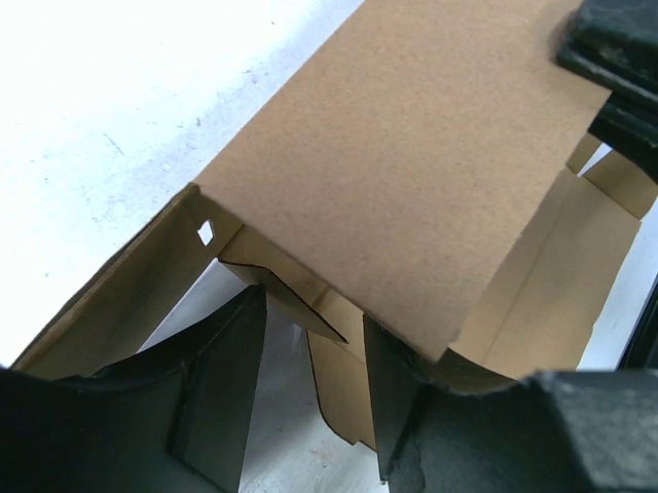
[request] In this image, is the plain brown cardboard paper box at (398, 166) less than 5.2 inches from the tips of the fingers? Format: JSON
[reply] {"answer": true}
